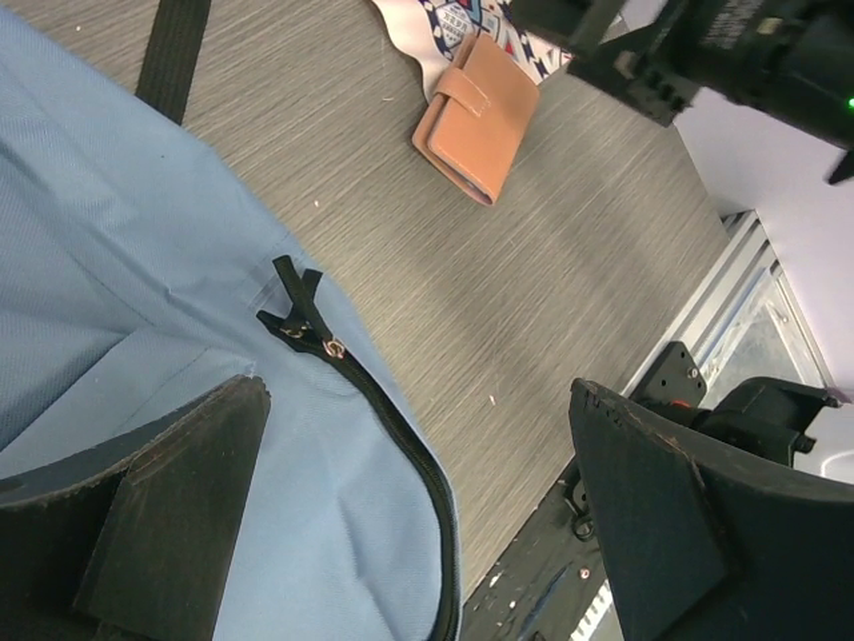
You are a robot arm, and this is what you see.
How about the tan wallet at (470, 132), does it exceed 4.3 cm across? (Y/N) Y
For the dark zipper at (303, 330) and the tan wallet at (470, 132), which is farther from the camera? tan wallet
